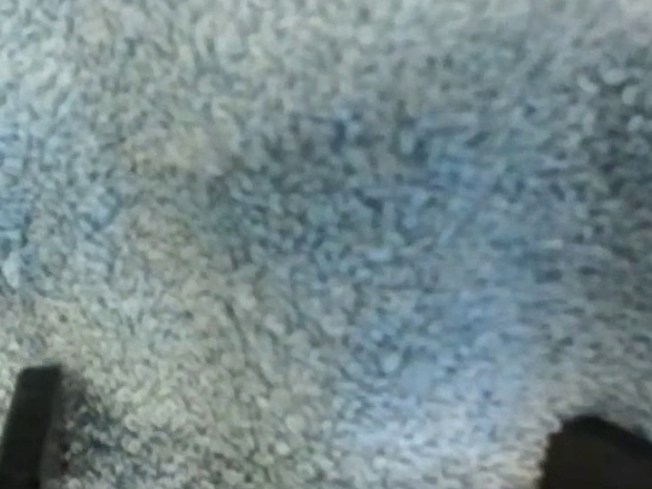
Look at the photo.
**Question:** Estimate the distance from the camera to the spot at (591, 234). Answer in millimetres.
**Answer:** 142 mm

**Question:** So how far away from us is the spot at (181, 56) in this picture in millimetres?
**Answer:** 143 mm

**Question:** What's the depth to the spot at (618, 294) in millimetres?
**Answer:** 144 mm

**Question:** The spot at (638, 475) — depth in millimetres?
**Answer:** 131 mm

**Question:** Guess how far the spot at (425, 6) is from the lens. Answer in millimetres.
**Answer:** 139 mm

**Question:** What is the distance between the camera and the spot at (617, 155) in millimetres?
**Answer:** 139 mm

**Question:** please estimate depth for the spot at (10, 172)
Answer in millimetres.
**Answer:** 150 mm

